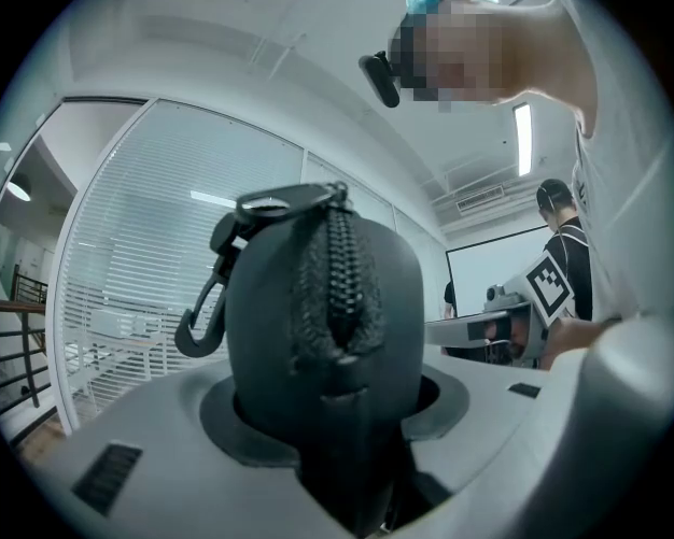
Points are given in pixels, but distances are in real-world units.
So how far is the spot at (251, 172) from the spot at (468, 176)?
3.57 meters
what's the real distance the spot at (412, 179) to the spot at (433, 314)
2.39 meters
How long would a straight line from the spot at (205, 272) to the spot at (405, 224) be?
2.01 meters
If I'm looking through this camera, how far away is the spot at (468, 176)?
2.33 meters
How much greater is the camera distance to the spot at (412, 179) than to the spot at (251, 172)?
1.85 meters
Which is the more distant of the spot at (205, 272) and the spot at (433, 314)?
the spot at (433, 314)
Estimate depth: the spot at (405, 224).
1.90 meters
